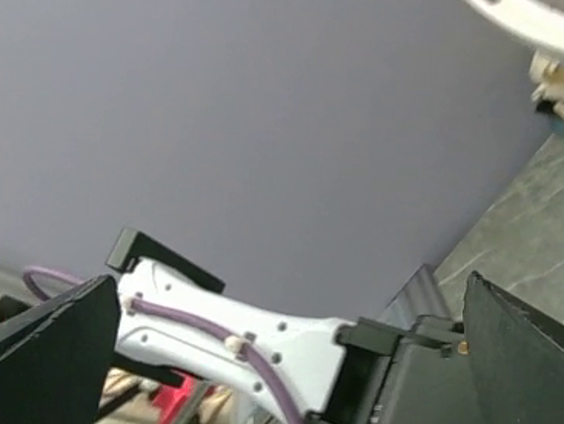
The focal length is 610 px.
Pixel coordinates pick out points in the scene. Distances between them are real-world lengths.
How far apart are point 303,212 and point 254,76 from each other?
204mm

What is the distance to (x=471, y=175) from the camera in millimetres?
820

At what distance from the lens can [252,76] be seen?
29.38 inches

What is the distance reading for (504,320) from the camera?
114 millimetres

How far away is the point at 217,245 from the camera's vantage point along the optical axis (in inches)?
34.05

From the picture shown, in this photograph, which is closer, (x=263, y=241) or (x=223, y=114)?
(x=223, y=114)

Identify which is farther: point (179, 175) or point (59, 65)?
point (179, 175)

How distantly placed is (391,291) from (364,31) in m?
0.395

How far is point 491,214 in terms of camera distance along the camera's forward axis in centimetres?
81.6

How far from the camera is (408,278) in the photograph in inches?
35.84

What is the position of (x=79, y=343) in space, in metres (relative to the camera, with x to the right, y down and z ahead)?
(-0.041, 0.027, 0.124)

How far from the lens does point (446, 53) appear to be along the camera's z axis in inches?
29.08

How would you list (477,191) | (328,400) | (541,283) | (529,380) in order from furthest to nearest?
(477,191), (541,283), (328,400), (529,380)

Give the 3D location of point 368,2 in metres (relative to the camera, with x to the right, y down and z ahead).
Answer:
(0.102, -0.247, 0.708)

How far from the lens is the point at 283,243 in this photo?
2.845 ft

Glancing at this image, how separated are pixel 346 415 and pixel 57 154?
0.616 meters

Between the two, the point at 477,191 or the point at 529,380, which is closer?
the point at 529,380

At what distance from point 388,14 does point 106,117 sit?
0.369 meters

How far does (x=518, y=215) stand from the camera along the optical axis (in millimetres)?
759

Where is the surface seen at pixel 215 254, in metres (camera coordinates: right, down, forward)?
(-0.094, 0.061, 0.872)

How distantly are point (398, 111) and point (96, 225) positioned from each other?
1.435 feet

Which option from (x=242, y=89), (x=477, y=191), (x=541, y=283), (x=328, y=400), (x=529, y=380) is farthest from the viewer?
(x=477, y=191)

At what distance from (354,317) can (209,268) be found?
9.46 inches
